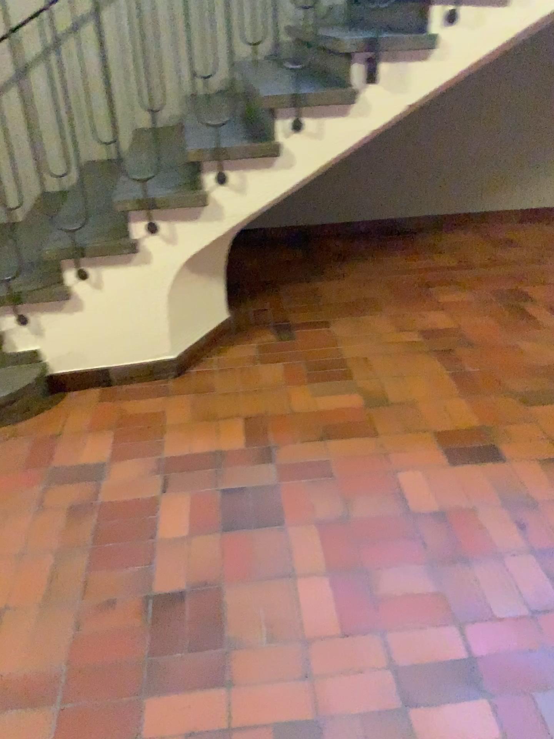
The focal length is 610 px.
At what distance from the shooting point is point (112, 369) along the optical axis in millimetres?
2715

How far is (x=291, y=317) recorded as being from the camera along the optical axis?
3234 mm

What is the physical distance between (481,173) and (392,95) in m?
2.19

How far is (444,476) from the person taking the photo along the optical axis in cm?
211

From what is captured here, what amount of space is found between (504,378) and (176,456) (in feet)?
4.72

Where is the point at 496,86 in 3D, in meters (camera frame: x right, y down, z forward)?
(1.43, -1.78, 3.97)

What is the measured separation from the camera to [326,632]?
5.27 feet

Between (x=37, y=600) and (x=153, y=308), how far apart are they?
126 centimetres

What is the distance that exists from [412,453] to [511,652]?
2.62 feet

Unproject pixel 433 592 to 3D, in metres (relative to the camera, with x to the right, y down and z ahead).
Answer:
(0.44, 0.64, 1.70)

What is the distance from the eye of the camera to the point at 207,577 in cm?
177

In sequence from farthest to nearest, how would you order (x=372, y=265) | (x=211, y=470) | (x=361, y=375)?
(x=372, y=265) > (x=361, y=375) > (x=211, y=470)

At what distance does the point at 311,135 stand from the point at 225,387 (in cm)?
109

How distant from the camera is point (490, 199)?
4.37 m

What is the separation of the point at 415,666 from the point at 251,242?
3.17m

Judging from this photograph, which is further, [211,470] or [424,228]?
[424,228]

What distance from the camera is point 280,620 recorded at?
1642mm

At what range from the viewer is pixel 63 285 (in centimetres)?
247

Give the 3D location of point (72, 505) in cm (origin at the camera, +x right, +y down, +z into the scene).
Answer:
(-68, 48, 206)

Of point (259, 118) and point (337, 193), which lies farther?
point (337, 193)

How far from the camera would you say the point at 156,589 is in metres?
1.75

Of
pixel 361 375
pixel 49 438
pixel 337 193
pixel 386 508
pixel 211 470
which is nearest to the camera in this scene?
pixel 386 508

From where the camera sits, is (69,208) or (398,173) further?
(398,173)
